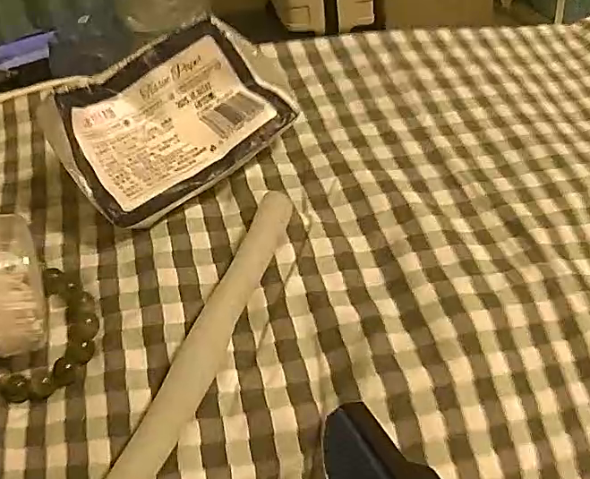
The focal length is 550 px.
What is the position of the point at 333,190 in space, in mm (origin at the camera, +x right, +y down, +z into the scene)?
(20, -24, 278)

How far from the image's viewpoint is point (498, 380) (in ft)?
0.664

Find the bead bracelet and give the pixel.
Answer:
(60, 346)

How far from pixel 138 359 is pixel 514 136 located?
239mm

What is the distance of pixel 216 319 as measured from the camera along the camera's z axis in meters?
0.225

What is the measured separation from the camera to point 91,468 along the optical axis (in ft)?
0.613

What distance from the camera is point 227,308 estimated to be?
0.230 metres

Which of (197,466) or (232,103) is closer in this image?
(197,466)

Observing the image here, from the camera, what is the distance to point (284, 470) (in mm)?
185

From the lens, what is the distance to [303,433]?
195mm

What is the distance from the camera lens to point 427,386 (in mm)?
199

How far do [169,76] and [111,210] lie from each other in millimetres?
84

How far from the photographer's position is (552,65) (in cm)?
35.0

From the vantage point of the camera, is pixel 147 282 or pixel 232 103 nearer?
pixel 147 282

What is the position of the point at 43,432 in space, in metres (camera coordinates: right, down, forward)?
(-0.098, 0.079, 0.195)

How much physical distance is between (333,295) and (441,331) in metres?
0.049

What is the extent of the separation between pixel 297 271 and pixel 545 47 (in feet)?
0.886

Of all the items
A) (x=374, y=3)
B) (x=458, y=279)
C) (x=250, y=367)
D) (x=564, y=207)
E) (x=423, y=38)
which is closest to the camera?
(x=250, y=367)
